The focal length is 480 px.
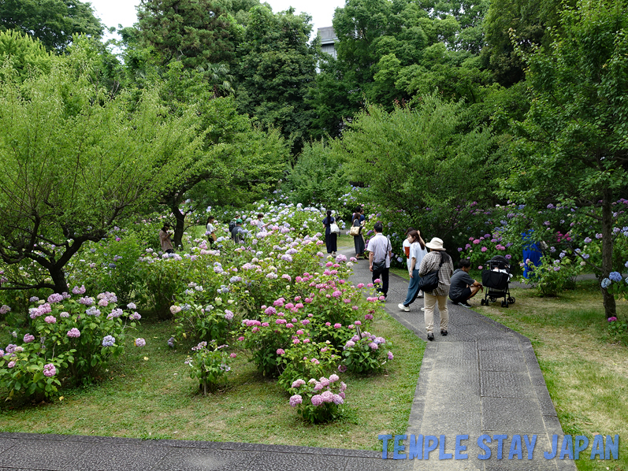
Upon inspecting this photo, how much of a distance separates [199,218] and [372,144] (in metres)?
6.53

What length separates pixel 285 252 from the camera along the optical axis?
7860 mm

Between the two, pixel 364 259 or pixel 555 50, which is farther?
pixel 364 259

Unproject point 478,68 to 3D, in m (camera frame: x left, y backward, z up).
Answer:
(-7.45, -21.73, 7.57)

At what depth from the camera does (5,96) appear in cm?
632

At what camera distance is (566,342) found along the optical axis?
7142 millimetres

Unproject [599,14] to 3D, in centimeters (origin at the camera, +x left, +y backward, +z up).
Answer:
(-422, -710, 327)

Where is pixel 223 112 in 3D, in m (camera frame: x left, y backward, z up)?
(2.80, -14.85, 3.81)

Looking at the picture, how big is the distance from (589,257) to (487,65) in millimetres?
16426

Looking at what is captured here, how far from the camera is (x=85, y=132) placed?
6.39m

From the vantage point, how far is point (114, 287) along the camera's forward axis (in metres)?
8.82

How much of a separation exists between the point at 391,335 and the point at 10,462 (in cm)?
525

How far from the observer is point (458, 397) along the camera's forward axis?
5.24 metres

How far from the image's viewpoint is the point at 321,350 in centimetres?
526

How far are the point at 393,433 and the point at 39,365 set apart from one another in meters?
3.97

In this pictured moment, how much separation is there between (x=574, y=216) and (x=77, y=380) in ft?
25.9

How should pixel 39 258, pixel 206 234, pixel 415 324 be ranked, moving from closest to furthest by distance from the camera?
pixel 39 258, pixel 415 324, pixel 206 234

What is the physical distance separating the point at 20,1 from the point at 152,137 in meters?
37.8

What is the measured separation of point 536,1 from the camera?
16416 mm

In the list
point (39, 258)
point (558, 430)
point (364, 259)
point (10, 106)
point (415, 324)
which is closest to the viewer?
point (558, 430)

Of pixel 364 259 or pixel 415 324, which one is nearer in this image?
pixel 415 324

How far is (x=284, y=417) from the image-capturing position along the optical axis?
5.05 m

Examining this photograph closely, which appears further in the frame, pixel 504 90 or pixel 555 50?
pixel 504 90
